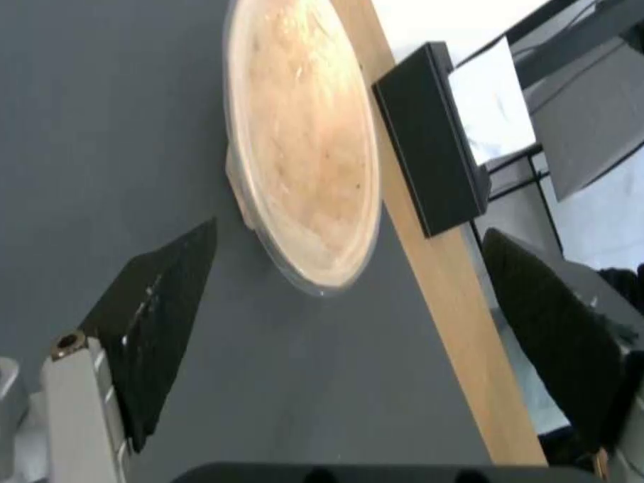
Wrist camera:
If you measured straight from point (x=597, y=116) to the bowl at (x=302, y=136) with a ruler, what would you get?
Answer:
It's about 169.4 centimetres.
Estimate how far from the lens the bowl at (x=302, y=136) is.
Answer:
Depth: 29.9 centimetres.
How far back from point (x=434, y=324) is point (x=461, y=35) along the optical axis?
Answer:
10.6 centimetres behind.
